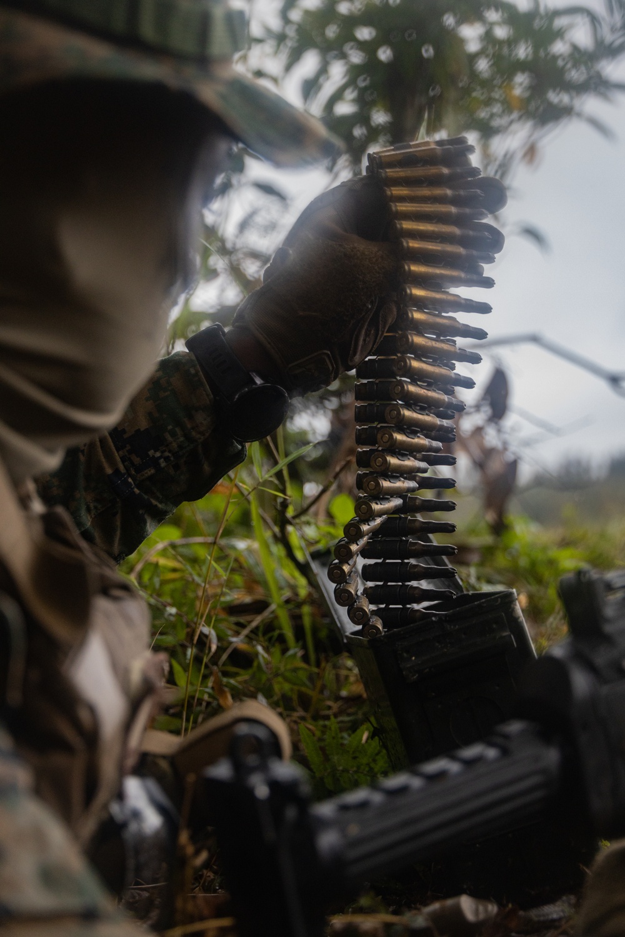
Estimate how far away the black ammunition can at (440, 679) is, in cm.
67.9
